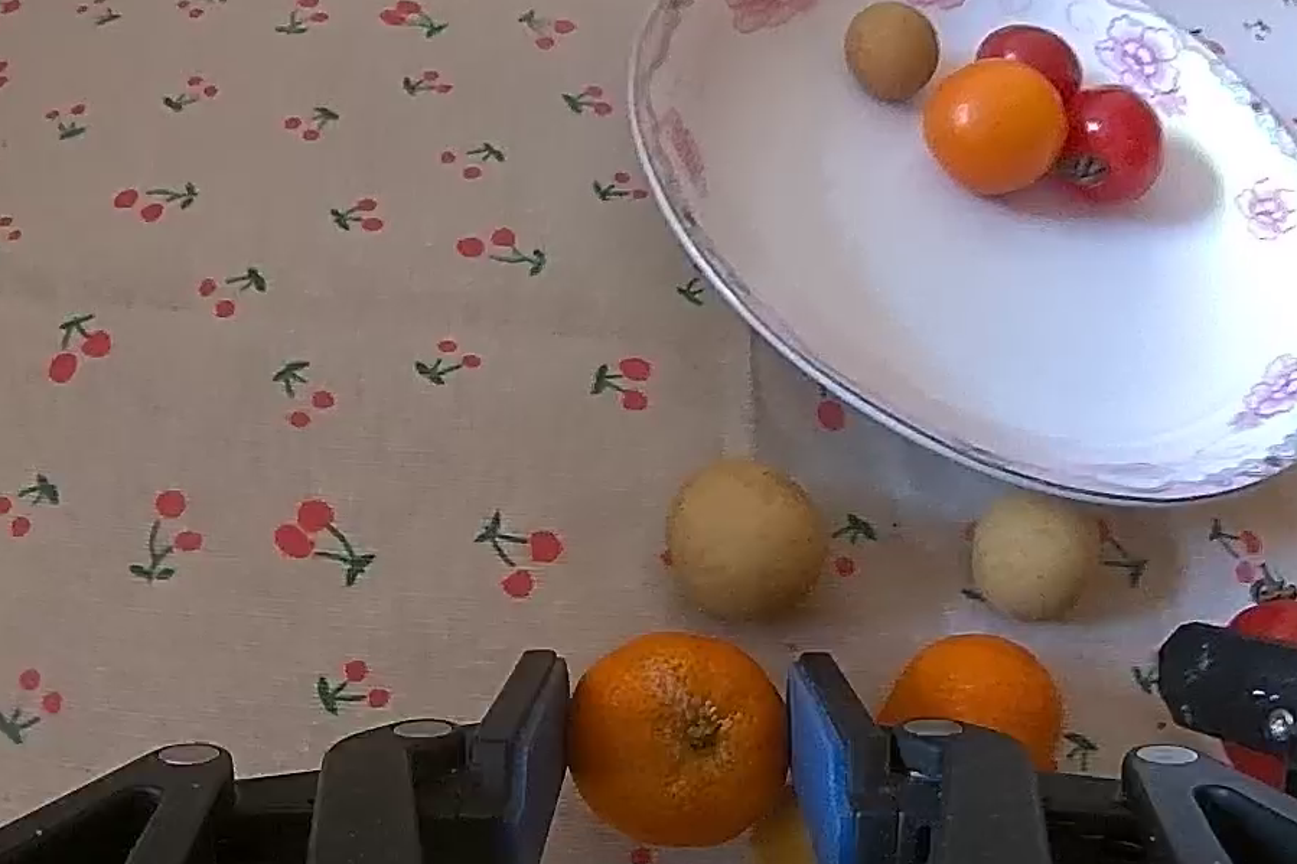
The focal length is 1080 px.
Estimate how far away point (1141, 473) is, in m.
0.204
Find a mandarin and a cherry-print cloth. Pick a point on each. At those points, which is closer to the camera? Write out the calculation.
Mandarin: at (675, 723), depth ≈ 14.2 cm
Cherry-print cloth: at (211, 326), depth ≈ 20.8 cm
Comparison: 14.2 < 20.8
Closer: mandarin
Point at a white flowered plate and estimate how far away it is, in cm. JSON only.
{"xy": [1173, 346], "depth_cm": 24.5}
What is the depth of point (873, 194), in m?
0.255
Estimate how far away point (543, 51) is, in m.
0.270
